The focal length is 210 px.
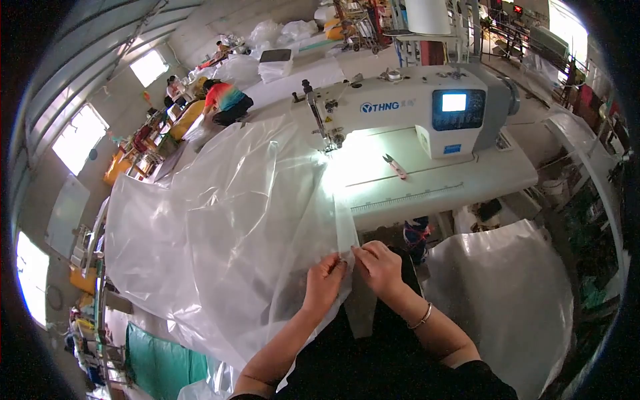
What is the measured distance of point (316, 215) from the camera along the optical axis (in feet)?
1.560

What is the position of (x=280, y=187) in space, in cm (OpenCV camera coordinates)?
(-11.4, -4.2, 52.9)

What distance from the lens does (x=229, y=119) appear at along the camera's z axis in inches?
86.75

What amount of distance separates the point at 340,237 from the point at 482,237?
61.1 cm

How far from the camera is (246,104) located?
85.34 inches

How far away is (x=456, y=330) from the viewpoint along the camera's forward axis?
0.274 meters

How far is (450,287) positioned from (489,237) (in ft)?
0.821

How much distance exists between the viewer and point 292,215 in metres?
0.486

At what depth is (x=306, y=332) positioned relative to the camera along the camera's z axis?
11.91 inches

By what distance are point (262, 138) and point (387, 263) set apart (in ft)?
1.901

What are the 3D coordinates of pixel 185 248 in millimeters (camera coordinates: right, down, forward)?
(-356, 117, 433)

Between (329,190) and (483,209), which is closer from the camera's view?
(329,190)

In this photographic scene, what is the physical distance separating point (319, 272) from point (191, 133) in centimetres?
266.2

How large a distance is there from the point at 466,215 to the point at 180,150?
2752mm

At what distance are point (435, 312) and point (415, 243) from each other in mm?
308

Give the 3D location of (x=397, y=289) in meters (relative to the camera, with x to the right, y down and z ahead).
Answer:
(0.132, 0.154, 0.326)

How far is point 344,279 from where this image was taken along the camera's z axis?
0.366 metres

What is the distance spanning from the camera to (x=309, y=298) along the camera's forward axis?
316 millimetres

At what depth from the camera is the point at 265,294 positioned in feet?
1.581
